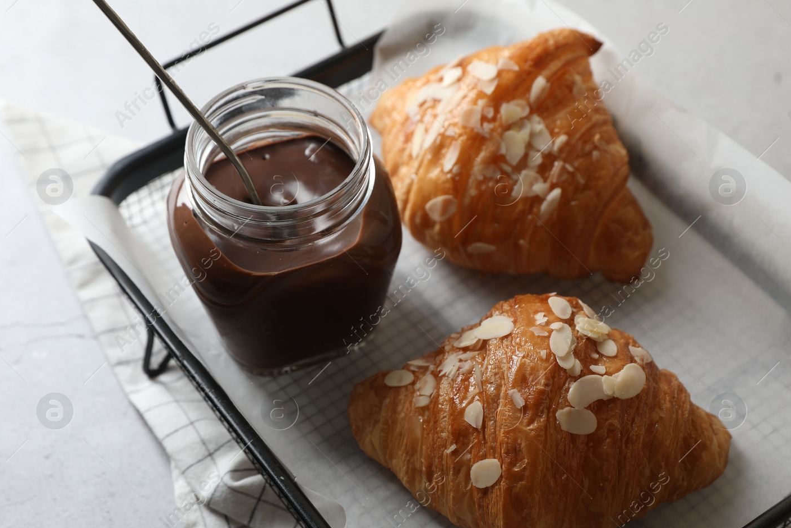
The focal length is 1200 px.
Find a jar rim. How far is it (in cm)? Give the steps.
Pixel: (239, 101)
Edges: (185, 146), (371, 143)
Apparent size = √((371 − 185)² + (146 − 143)²) = 186 px
Real size ≈ 6.0 cm
Distance from the camera = focal length × real size / apparent size = 1200 × 6.0 / 186 = 38.7 cm
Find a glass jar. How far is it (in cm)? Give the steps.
Pixel: (288, 244)
Edges: (270, 80), (302, 365)
Apparent size = √((302 − 270)² + (365 − 80)²) = 287 px
Real size ≈ 9.6 cm
Distance from the camera = focal length × real size / apparent size = 1200 × 9.6 / 287 = 40.1 cm
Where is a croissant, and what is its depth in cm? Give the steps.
Pixel: (539, 428)
Edges: (348, 412), (727, 441)
Apparent size = √((727 − 348)² + (441 − 412)²) = 380 px
Real size ≈ 12.5 cm
Distance from the camera = focal length × real size / apparent size = 1200 × 12.5 / 380 = 39.5 cm
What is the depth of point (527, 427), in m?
0.385
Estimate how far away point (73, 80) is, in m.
0.588
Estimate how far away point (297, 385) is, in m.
0.448
